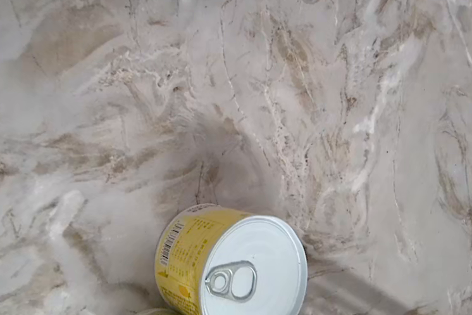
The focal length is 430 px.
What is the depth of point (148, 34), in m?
0.262
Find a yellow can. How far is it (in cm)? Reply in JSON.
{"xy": [229, 257], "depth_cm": 23.5}
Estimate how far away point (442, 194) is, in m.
0.415
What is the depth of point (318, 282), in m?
0.352
